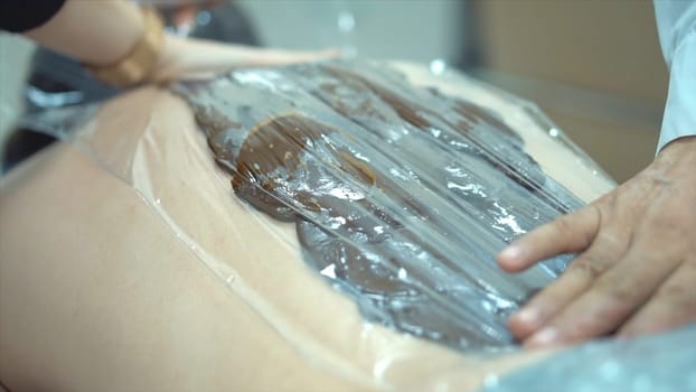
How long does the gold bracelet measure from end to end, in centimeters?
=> 6.5cm
